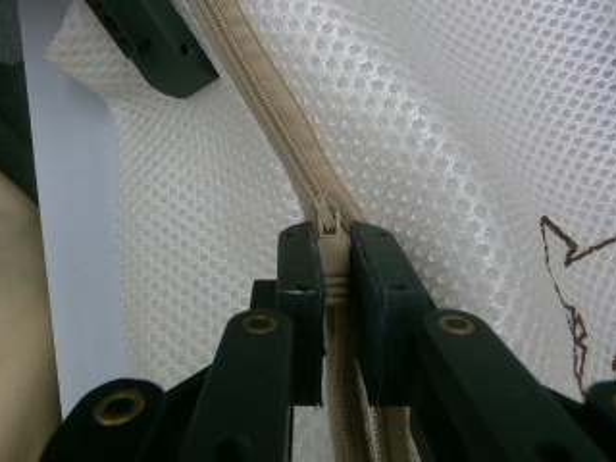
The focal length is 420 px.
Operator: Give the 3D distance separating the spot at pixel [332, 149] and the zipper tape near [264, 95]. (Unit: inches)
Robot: 0.8 inches
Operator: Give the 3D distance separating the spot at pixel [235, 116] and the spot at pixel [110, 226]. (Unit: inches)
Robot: 2.8 inches
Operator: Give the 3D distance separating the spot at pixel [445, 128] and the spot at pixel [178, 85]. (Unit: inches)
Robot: 3.5 inches
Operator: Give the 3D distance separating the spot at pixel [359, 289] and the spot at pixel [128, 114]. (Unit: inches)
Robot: 4.8 inches
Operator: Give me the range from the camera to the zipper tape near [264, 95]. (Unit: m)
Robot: 0.101 meters
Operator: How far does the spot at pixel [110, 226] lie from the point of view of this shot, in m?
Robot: 0.162 meters
